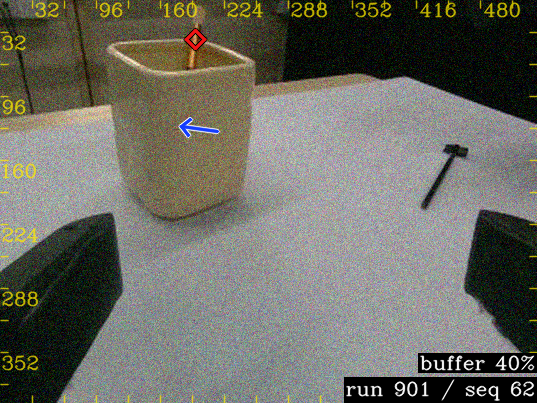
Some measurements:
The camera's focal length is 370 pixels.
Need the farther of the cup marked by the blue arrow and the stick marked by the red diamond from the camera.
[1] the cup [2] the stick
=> 2
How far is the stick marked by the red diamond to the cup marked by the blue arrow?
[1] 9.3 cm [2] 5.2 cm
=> 1
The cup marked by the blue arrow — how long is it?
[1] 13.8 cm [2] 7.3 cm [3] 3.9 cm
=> 1
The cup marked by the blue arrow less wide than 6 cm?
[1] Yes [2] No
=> 2
